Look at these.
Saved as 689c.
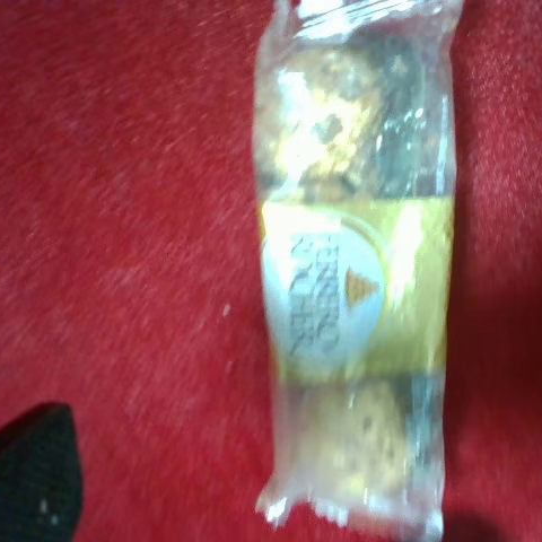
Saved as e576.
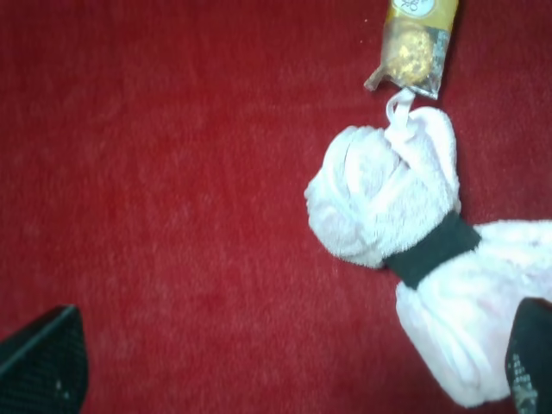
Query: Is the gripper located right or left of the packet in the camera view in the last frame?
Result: left
